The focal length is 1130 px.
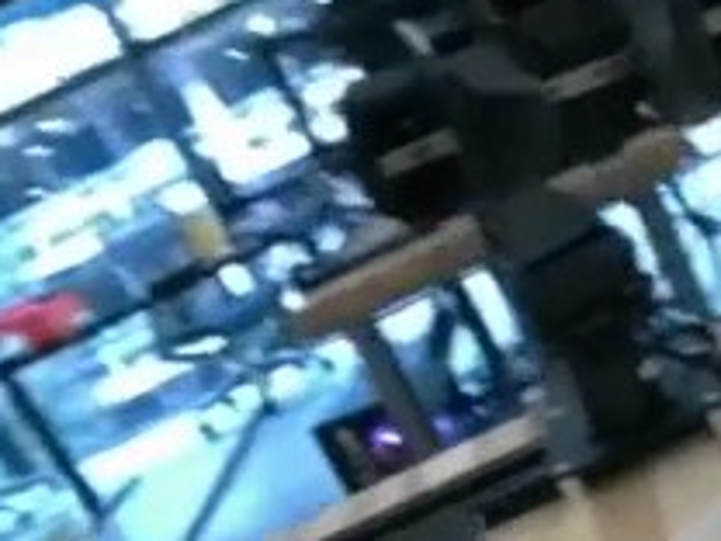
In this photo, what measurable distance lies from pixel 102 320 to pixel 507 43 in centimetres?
366.2

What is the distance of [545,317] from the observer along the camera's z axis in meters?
0.70

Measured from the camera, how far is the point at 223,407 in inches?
157.58

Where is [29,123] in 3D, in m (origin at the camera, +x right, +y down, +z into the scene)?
(-1.033, -0.466, 4.005)

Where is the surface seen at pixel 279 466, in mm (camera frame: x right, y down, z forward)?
(-224, 582, 3410)

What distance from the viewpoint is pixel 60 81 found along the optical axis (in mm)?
4036

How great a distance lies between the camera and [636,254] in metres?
0.71

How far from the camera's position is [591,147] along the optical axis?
1.548 feet

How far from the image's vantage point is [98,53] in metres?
4.02

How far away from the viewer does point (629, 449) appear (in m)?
0.71

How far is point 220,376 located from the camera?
13.094ft

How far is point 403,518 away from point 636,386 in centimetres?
20.1

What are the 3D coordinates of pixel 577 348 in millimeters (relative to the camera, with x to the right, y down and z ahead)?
(143, 51, 726)

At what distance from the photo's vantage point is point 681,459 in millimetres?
691

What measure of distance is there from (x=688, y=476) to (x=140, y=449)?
3.55 metres
